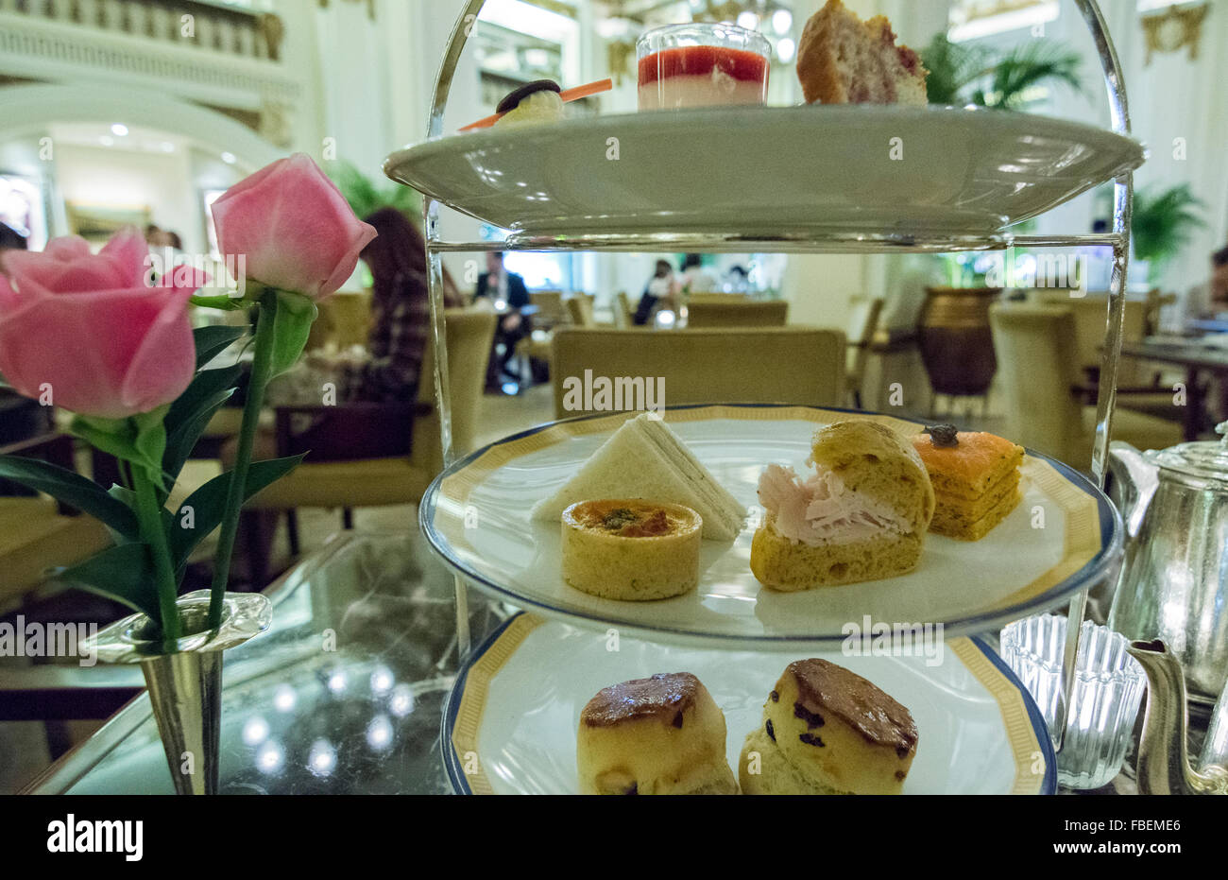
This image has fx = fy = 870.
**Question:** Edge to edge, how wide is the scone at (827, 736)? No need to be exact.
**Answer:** about 59 millimetres

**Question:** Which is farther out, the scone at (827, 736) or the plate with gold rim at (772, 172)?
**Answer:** the scone

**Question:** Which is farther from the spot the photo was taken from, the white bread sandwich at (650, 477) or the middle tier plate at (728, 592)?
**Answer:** the white bread sandwich

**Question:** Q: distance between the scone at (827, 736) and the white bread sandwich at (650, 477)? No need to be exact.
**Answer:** about 110 millimetres

